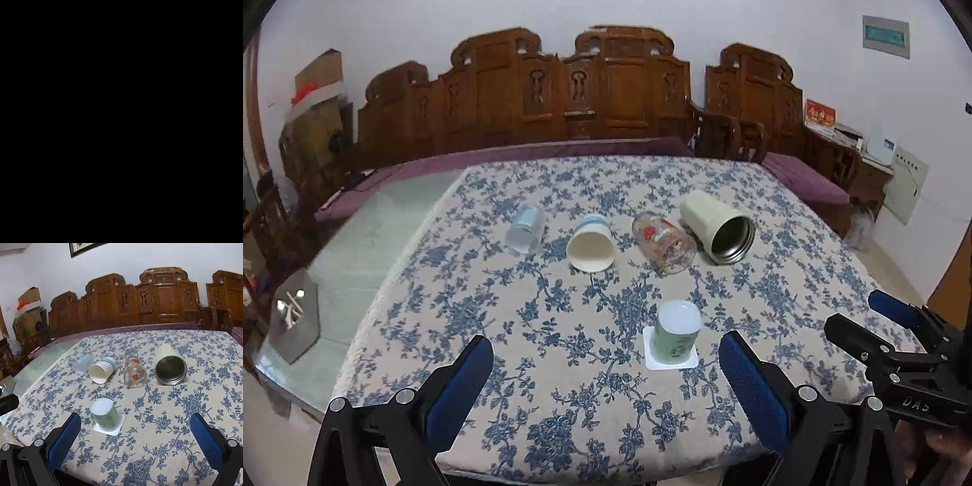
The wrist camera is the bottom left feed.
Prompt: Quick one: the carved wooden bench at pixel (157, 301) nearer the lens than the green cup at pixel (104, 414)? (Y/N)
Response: N

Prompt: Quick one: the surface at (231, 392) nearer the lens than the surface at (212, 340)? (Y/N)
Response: Y

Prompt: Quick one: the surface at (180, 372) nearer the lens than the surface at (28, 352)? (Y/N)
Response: Y

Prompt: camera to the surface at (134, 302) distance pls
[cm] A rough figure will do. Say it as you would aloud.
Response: one hundred forty centimetres

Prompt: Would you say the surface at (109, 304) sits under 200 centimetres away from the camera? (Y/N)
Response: Y

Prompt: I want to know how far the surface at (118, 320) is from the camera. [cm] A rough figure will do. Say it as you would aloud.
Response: one hundred fifty-two centimetres

